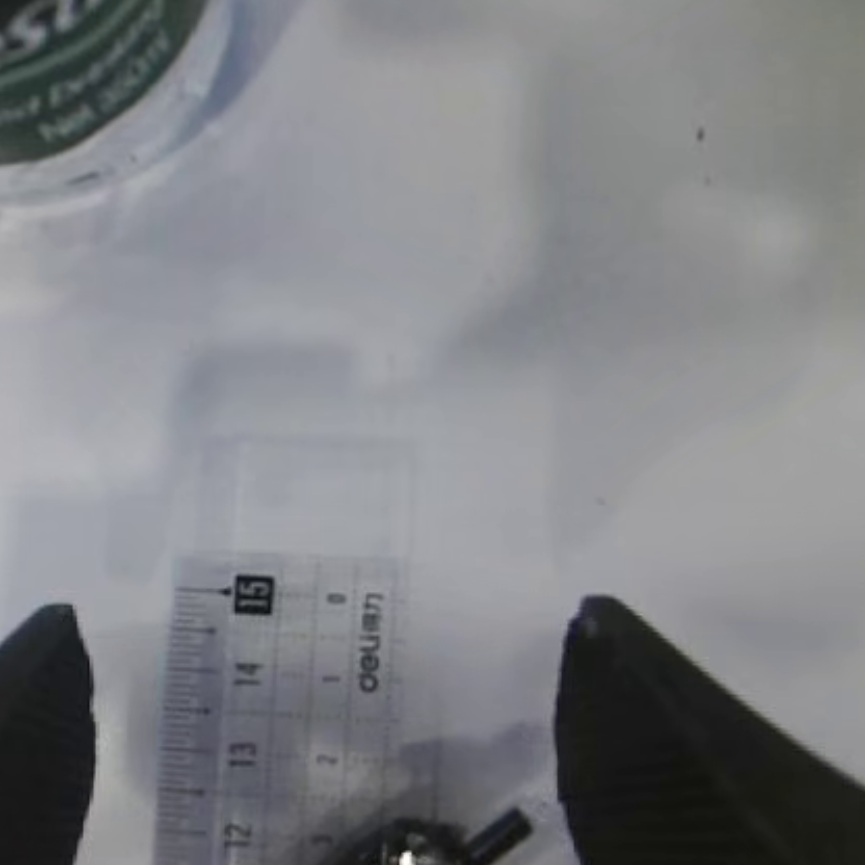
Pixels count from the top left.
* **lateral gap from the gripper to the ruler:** 5 mm to the left
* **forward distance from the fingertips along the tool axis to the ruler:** 9 mm
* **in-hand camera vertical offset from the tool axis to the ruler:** 28 mm down
